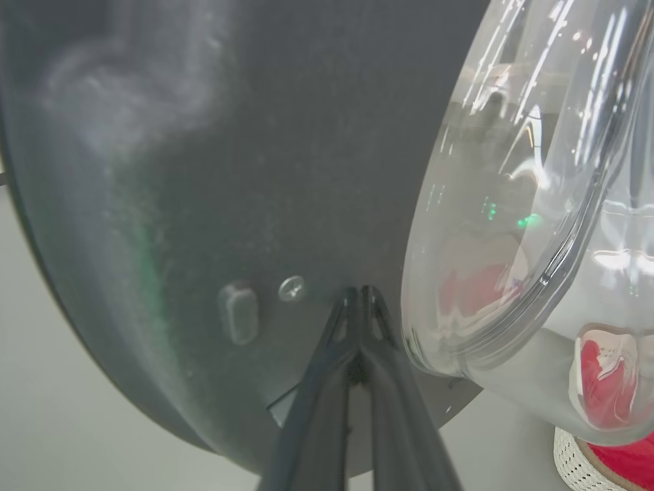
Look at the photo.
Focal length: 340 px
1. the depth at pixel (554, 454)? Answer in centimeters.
42.3cm.
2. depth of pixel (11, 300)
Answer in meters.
0.676m.
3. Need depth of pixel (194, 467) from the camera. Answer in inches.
20.2in.
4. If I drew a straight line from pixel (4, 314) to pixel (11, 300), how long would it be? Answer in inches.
1.2in.
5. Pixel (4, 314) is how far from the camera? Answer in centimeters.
67.6cm.
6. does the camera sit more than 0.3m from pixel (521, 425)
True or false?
True.
